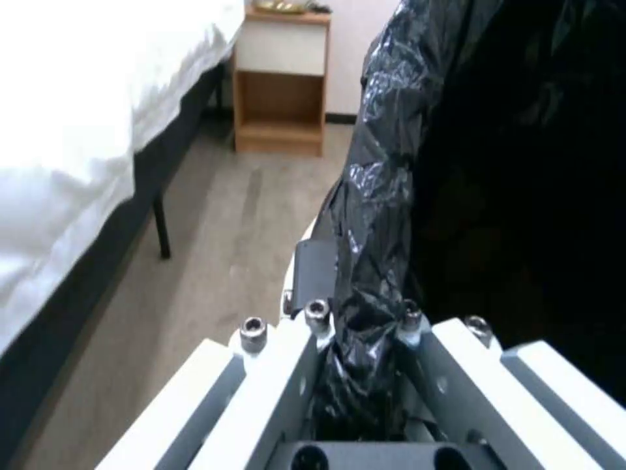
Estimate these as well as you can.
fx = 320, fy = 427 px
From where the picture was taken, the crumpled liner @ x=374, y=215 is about 9.9 cm away.
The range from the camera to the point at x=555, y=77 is 15.7 cm.
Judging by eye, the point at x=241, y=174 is 129.3 cm from the camera.
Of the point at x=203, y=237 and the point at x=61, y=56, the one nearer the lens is the point at x=61, y=56.
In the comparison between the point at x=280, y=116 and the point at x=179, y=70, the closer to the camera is the point at x=179, y=70.
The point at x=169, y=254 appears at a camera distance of 91.1 cm.
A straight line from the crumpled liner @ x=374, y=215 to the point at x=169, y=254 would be 91.8 cm long.
